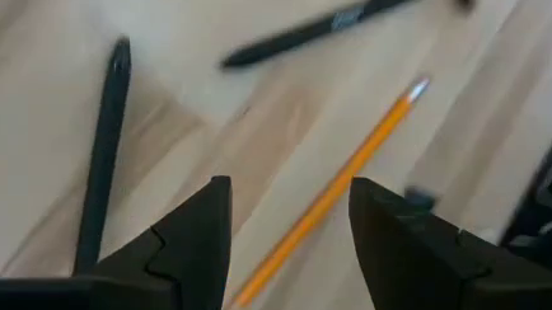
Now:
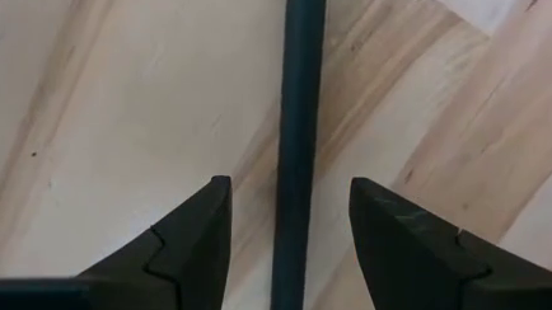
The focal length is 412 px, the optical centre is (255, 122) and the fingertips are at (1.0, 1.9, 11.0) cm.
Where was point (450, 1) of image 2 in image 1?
[198, 111]
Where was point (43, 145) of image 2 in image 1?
out of view
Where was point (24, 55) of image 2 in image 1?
out of view
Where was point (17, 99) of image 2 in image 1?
out of view
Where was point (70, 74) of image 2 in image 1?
out of view
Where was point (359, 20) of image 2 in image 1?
[145, 117]
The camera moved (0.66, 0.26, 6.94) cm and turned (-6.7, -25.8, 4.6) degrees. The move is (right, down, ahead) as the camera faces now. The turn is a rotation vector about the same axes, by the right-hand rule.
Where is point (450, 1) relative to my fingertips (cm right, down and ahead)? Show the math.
In image 1: (198, 111)
Lens distortion: small
With the camera's turn undone = (198, 111) rotated by (6.7, 25.8, -4.6) degrees = (386, 57)
Shift in x = 386 - 450 = -64 px
Pixels from centre = 386 - 255 = 131 px
Depth = (focal length · move right - pixels from centre · move ahead) / shift = (412 · 0.66 - 131 · 6.94) / (-64) = (271.92 - 909.14) / (-64) = -637.22 / (-64) = 10.0 cm
Right of the camera = (x - centre x) · depth / focal length = (450 - 255) · 10.0 / 412 = 4.7 cm
Down from the camera = (y - centre y) · depth / focal length = (1 - 122) · 10.0 / 412 = -2.9 cm
From the fingertips = (right, down, depth) - fingertips = (4.7, -2.9, 10.0) - (1.0, 1.9, 11.0) = (3.7, -4.8, -1.0) cm
Between the fingers? no
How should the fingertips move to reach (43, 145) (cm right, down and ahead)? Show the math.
In image 1: out of view, so can't triangulate
Estimated depth ≈ 10.5 cm
Right of the camera = (x - centre x) · depth / focal length = (43 - 255) · 10.5 / 412 = -5.4 cm
Down from the camera = (y - centre y) · depth / focal length = (145 - 122) · 10.5 / 412 = 0.6 cm
From the fingertips = (right, down, depth) - fingertips = (-5.4, 0.6, 10.5) - (1.0, 1.9, 11.0) = (-6.4, -1.3, -0.5) cm
Between the fingers? no
